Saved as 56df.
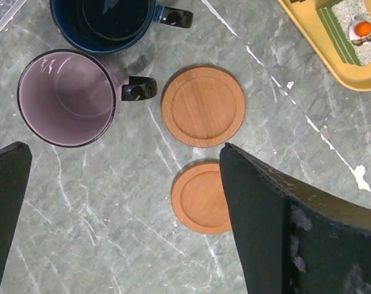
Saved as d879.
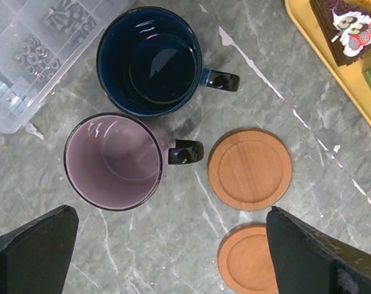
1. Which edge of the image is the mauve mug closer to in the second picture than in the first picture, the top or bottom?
Bottom.
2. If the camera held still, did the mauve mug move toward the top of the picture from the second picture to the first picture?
Yes.
